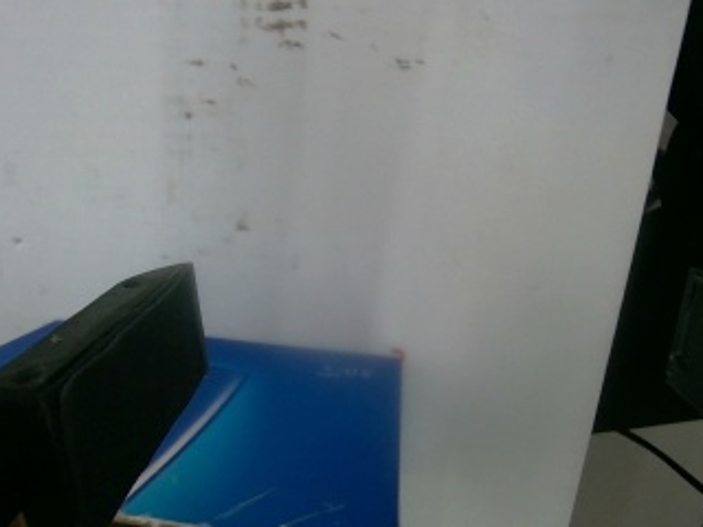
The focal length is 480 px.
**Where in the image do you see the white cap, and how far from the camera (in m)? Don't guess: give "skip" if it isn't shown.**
skip

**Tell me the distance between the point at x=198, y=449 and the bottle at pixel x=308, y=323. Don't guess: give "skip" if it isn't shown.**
skip

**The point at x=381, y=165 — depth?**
about 0.301 m

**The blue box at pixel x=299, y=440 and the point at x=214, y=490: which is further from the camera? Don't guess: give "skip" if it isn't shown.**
the blue box at pixel x=299, y=440

